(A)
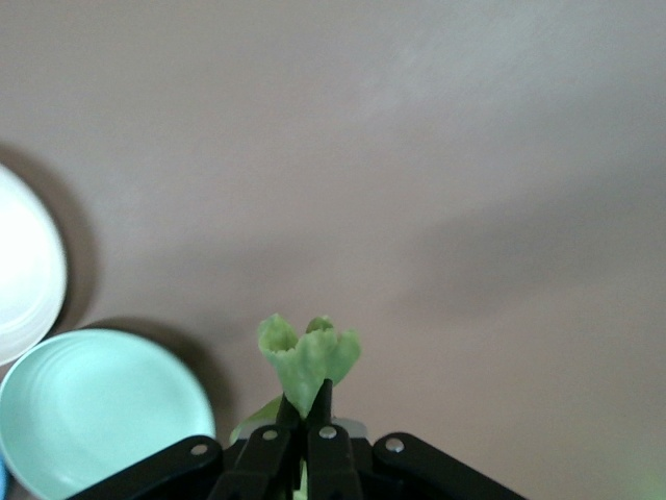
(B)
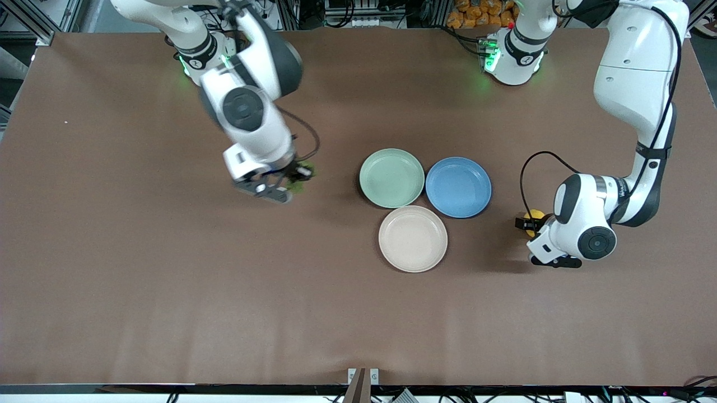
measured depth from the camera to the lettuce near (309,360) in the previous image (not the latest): 14.8 cm
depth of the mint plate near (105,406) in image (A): 37.8 cm
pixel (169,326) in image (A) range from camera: 36.8 cm
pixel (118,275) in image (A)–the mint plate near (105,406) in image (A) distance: 13.0 cm
